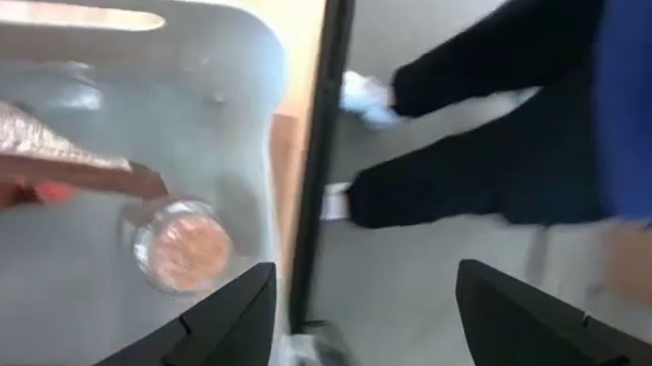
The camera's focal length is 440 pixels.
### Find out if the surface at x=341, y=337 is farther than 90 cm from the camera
Yes.

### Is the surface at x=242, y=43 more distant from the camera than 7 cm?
Yes.

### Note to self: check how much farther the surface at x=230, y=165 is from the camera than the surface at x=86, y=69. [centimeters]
3.3 cm.

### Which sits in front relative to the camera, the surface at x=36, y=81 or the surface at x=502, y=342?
The surface at x=502, y=342.

